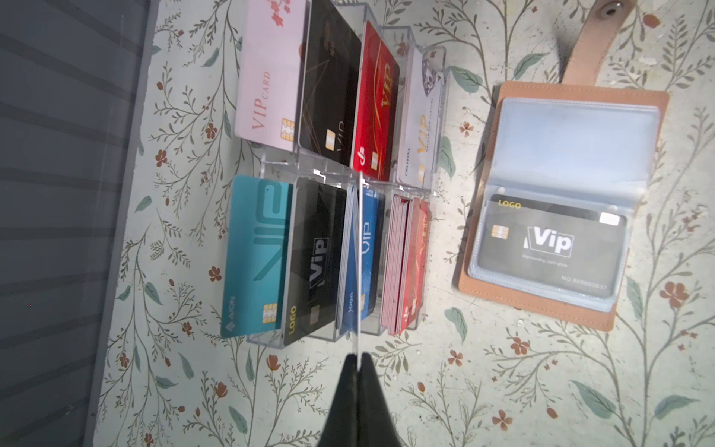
distance from camera to pixel (x=65, y=74)? Give it in centimeters. 27.2 centimetres.
nearer the camera? the black card @ (x=550, y=248) or pixel (x=222, y=346) The black card @ (x=550, y=248).
Pixel (x=214, y=358) — depth? Give it in centimeters. 27.6 centimetres.
